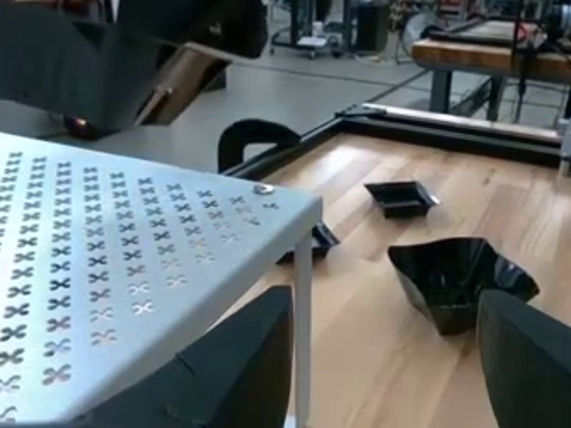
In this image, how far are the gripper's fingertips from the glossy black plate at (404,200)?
43.5 centimeters
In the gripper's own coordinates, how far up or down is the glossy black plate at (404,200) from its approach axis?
down by 11.0 centimeters
